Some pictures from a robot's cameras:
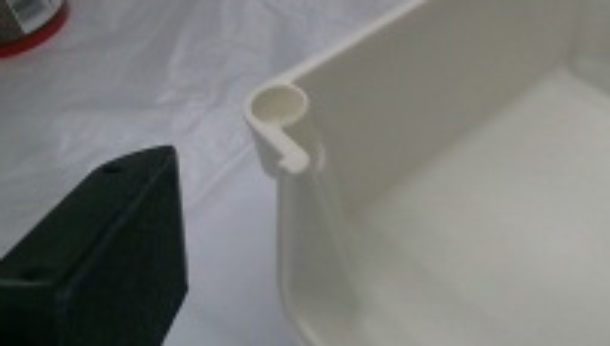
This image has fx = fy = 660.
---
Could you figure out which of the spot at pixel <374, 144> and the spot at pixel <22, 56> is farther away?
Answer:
the spot at pixel <22, 56>
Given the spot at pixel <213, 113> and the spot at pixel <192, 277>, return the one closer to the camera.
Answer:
the spot at pixel <192, 277>
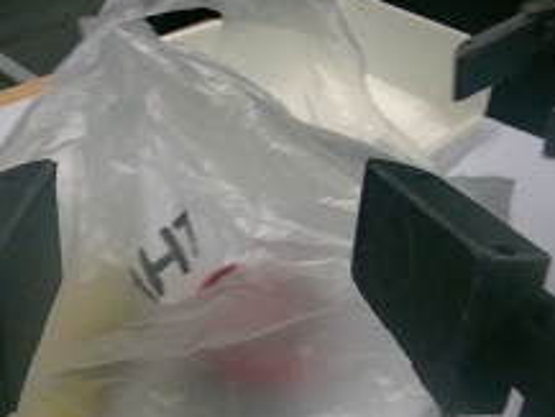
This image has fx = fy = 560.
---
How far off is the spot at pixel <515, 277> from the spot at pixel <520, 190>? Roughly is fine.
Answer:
498 mm
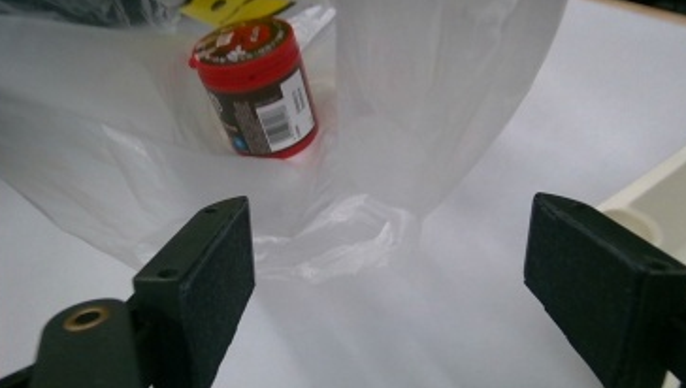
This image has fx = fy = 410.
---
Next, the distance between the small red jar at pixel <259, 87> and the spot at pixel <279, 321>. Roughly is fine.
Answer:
138 mm
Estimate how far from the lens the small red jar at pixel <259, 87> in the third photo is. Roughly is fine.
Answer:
251 mm
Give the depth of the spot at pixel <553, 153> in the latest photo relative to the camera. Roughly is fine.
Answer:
257 mm
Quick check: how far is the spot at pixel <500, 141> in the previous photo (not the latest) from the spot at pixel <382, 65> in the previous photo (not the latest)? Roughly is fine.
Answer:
143 mm
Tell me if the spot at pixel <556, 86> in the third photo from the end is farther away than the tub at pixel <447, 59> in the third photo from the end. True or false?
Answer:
true
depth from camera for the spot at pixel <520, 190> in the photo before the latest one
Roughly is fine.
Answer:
544 mm
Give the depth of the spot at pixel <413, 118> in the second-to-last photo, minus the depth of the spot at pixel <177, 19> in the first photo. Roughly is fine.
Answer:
248 mm
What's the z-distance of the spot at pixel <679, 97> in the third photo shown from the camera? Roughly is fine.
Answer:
276 mm
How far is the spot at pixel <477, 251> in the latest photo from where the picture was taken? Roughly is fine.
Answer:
216 mm
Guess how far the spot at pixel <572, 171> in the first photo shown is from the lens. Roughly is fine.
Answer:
262 mm
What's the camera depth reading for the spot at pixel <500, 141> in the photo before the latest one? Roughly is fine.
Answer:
611 mm
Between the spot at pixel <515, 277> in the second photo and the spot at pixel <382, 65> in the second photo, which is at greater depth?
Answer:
the spot at pixel <382, 65> in the second photo
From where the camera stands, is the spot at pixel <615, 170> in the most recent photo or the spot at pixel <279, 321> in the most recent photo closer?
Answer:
the spot at pixel <279, 321> in the most recent photo
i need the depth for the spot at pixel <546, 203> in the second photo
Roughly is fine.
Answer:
536 mm
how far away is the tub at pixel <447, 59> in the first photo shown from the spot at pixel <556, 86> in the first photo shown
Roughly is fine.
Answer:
82 mm
